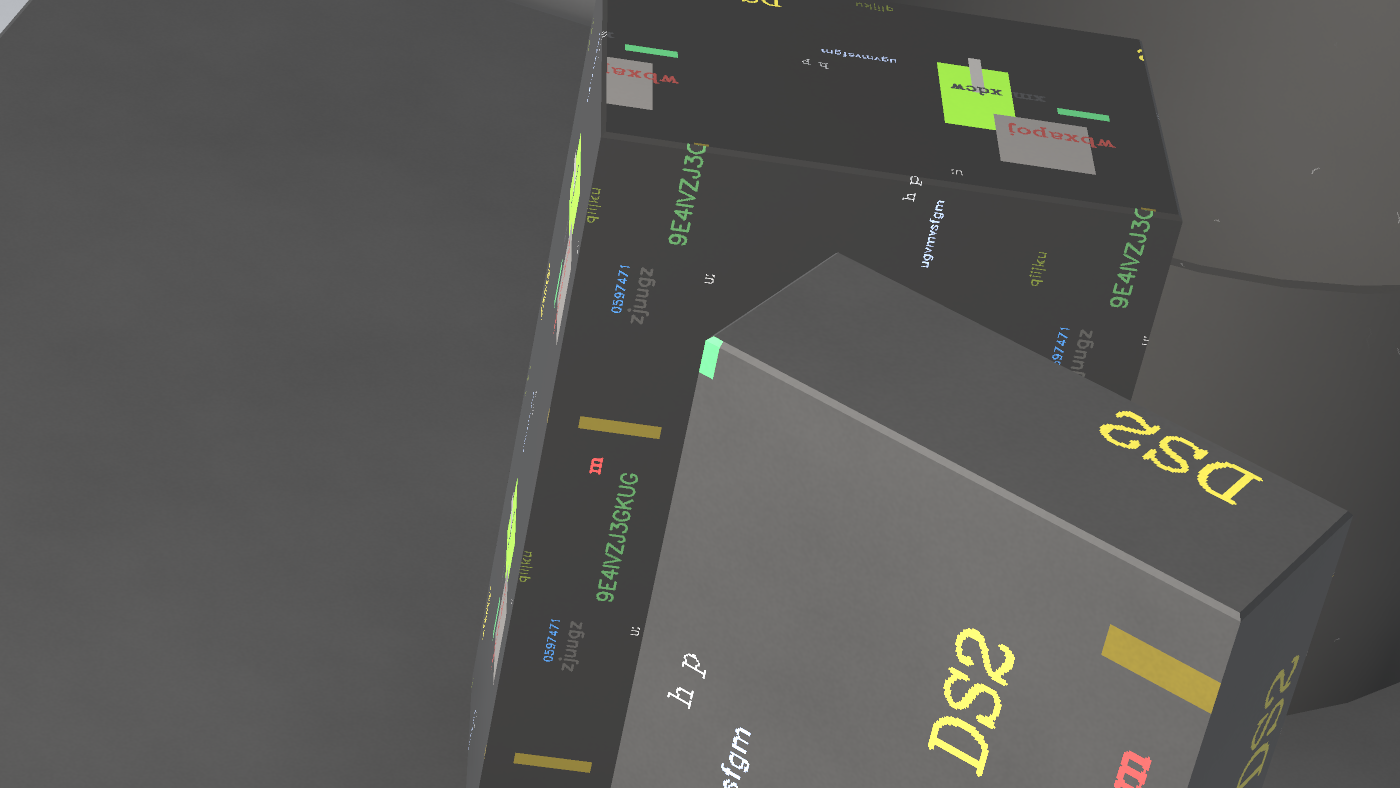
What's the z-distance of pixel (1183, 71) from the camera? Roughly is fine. 970 mm
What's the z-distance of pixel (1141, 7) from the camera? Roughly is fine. 962 mm
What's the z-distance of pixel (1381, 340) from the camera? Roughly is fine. 790 mm
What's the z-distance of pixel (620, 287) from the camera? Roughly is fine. 679 mm
